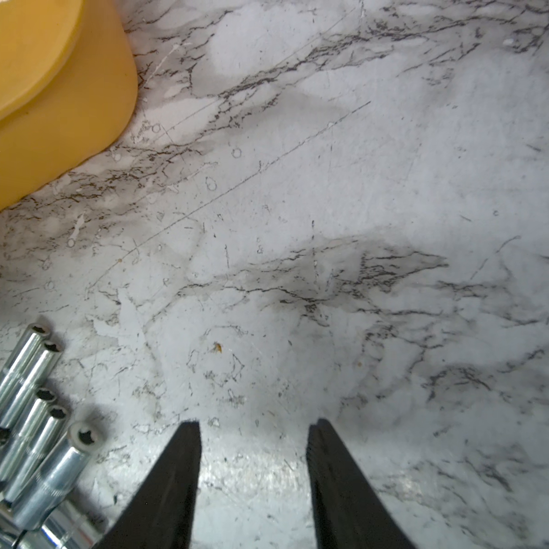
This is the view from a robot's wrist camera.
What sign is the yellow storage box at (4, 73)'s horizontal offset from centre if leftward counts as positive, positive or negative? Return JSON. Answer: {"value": "positive"}
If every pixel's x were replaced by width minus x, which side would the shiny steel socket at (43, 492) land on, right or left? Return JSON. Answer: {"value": "right"}
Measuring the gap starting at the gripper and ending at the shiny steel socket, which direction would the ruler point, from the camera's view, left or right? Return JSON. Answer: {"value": "left"}
